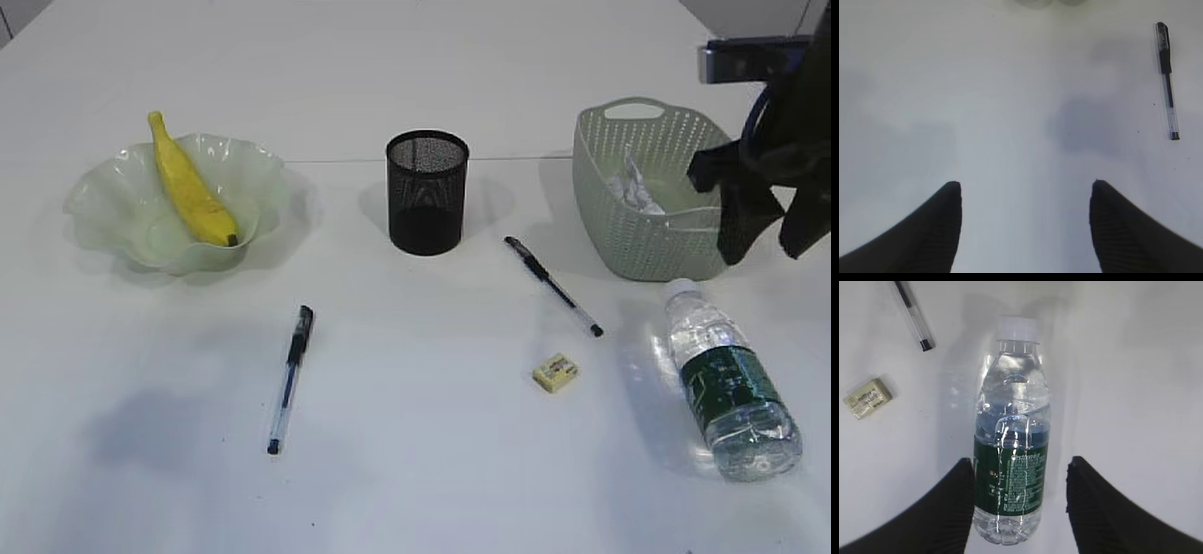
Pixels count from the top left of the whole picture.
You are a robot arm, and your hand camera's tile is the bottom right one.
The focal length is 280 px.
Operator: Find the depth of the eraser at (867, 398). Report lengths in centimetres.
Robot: The eraser at (867, 398) sits about 23.7cm away.
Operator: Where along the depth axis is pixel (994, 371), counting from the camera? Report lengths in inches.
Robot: The depth is 8.7in.
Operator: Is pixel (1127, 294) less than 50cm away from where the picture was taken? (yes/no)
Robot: Yes
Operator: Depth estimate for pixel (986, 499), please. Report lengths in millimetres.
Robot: 216mm.
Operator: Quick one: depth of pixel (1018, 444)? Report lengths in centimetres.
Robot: 20.5cm.
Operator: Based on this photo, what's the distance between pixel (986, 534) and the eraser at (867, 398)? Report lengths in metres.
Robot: Around 0.150m, point to point.
